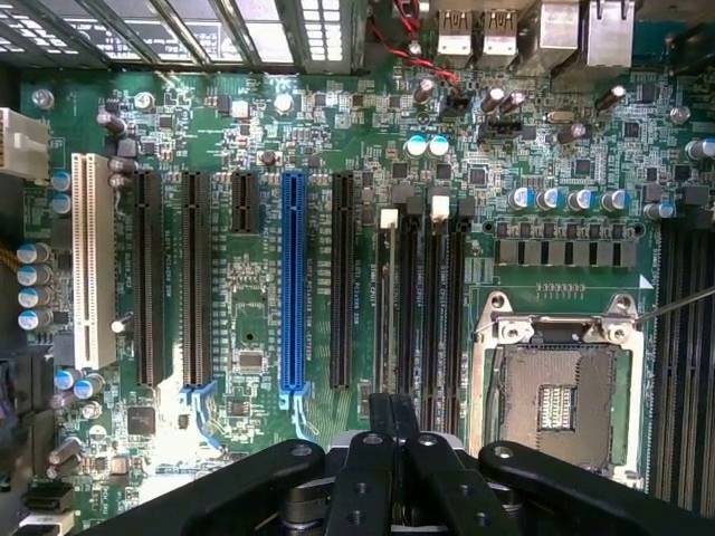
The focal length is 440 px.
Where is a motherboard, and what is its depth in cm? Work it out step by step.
Pixel: (279, 250)
Edge pixels: (28, 300), (657, 282)
Size in pixels = √((657 - 28)² + (300 - 282)²) = 629 px
Actual size ≈ 26.9 cm
Depth = focal length · actual size / size in pixels = 440 · 26.9 / 629 = 18.8 cm
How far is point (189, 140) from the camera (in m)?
0.186
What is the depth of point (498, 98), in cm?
17.6
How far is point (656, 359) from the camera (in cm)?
19.5
